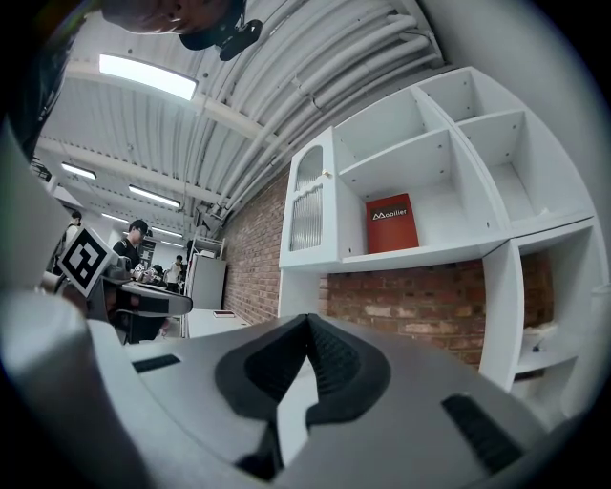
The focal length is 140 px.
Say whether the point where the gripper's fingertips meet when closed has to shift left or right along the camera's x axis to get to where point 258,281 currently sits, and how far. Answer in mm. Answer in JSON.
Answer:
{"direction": "left", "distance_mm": 514}

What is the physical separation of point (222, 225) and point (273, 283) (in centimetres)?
311.2

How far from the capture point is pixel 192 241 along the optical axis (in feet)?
7.914

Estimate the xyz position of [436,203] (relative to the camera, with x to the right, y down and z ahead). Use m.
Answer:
(0.469, -0.153, 0.423)

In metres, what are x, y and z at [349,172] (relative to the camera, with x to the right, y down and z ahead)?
(0.143, -0.260, 0.475)

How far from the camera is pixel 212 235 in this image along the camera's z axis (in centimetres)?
371.9

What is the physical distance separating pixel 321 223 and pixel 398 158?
0.338 meters

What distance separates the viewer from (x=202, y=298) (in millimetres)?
1870

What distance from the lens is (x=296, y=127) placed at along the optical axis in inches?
42.48

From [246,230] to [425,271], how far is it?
2.071 meters

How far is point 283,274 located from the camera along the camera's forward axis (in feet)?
1.971

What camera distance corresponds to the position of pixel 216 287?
2052mm

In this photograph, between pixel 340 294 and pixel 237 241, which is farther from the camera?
pixel 237 241

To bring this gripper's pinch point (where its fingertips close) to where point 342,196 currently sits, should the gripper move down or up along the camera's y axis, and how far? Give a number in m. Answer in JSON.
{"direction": "up", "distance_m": 0.224}

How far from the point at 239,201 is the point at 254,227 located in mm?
797

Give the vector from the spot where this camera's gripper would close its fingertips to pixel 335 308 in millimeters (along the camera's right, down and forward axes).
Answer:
(143, 278, 615)

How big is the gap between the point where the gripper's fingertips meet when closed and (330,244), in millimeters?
334

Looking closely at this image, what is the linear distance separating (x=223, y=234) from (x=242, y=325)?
8.821 ft

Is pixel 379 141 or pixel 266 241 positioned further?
pixel 266 241

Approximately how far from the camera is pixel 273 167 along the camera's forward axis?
157.6 cm

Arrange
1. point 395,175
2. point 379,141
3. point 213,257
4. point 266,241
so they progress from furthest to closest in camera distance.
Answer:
point 213,257 → point 266,241 → point 379,141 → point 395,175

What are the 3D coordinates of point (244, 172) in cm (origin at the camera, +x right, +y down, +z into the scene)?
(-100.4, -112.8, 199.6)

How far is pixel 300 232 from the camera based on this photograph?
0.562 m

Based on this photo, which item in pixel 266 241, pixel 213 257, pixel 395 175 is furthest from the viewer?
pixel 213 257

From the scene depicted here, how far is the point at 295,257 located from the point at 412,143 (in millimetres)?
544

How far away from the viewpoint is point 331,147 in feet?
1.752

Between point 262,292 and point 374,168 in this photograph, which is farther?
point 262,292
